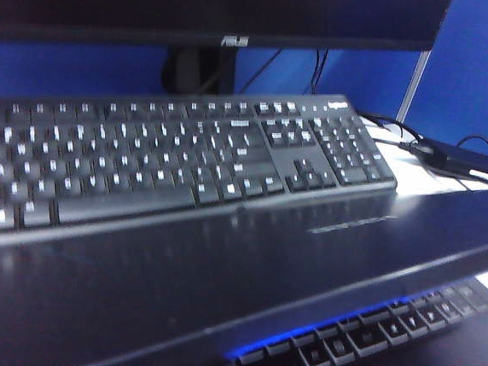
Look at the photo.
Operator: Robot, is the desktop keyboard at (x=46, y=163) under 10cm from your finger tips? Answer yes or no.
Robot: No.
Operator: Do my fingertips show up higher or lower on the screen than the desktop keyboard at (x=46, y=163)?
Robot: Lower.
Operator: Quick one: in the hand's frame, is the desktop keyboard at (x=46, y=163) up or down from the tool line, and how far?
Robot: Down 7.5cm.
